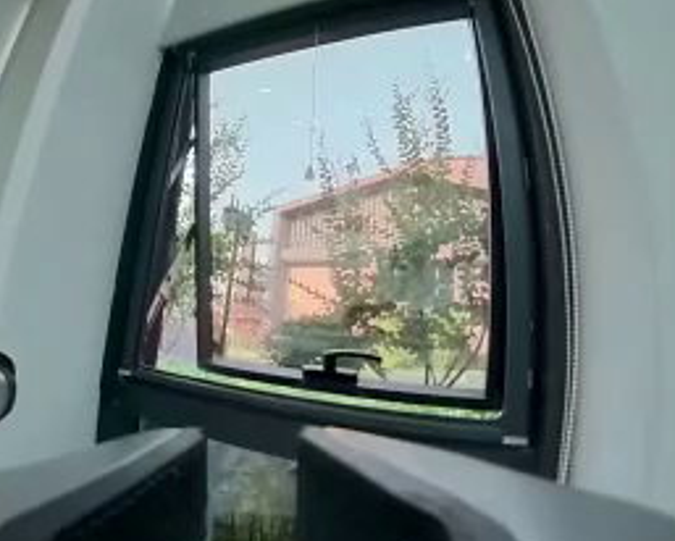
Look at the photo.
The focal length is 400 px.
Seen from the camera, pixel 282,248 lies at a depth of 86.5 cm.
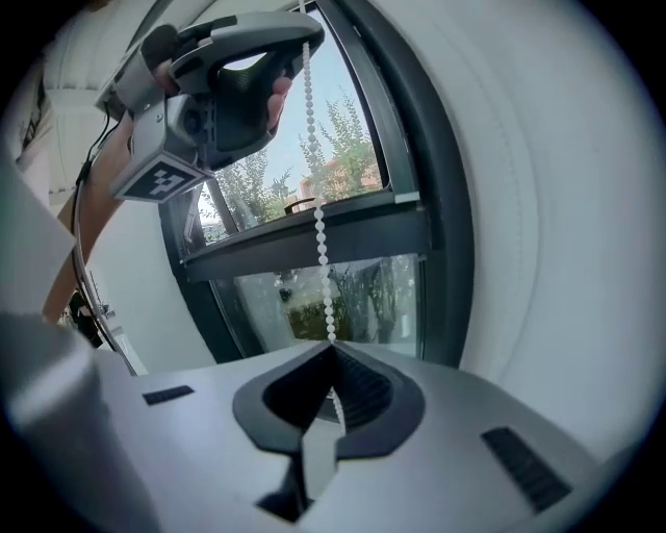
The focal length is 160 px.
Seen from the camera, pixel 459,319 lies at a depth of 16.6 cm.
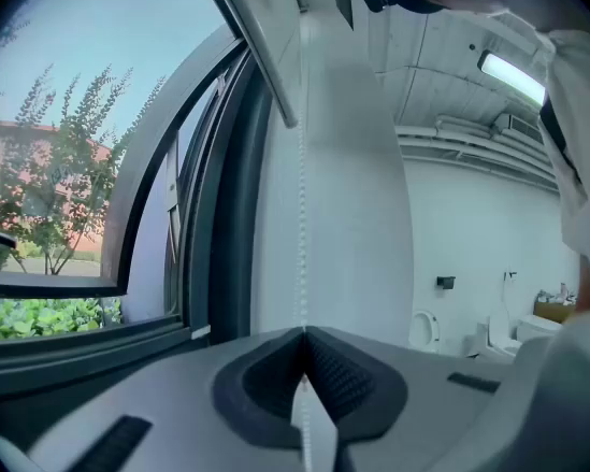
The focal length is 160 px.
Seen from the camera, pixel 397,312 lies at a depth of 17.4 cm.
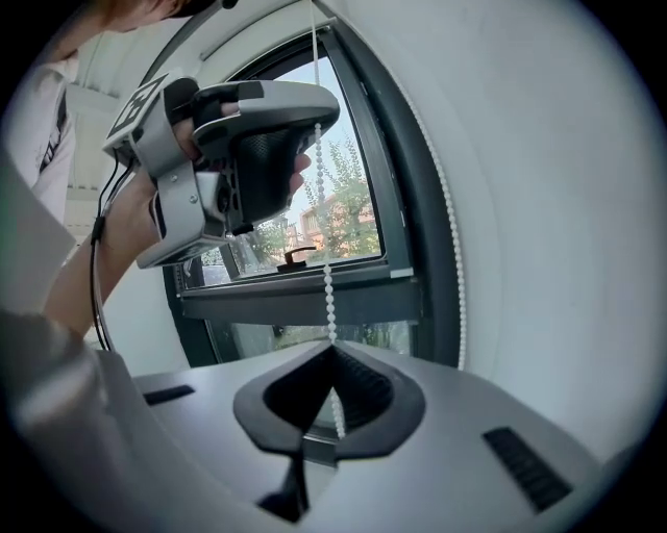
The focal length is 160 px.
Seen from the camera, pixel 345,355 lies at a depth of 8.4 cm.
